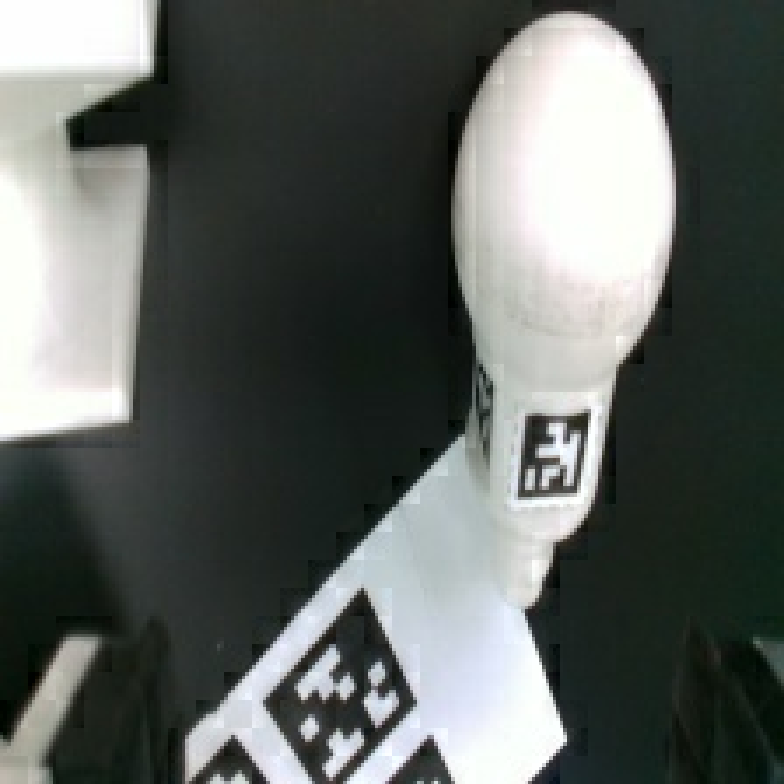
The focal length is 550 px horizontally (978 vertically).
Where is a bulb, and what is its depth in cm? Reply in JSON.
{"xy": [565, 201], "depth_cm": 13.4}
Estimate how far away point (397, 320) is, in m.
0.191
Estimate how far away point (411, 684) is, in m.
0.242
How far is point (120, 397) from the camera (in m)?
0.114
